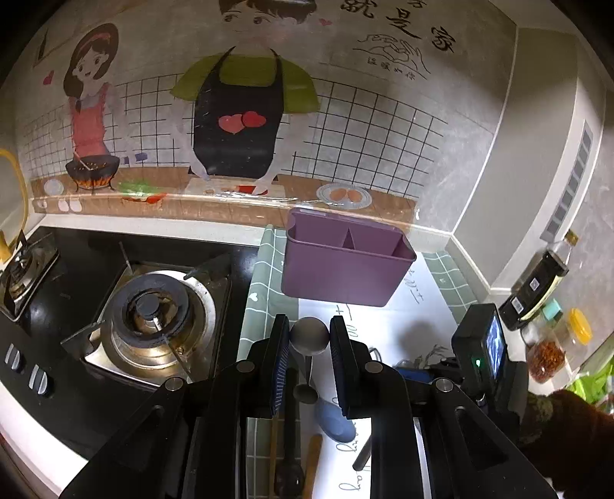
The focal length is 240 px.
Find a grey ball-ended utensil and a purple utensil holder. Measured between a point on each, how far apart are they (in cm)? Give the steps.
Grey ball-ended utensil: at (310, 336), depth ≈ 11.7 cm
Purple utensil holder: at (340, 258), depth ≈ 31.3 cm
Gap across the image ≈ 5.8 cm
Depth gap = 31.3 − 11.7 = 19.6 cm
Total distance = √(gap across the image² + depth gap²) = √(5.8² + 19.6²) = 20.4 cm
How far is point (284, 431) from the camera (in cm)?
20.9
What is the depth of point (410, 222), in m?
0.503
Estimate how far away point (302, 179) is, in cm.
44.1
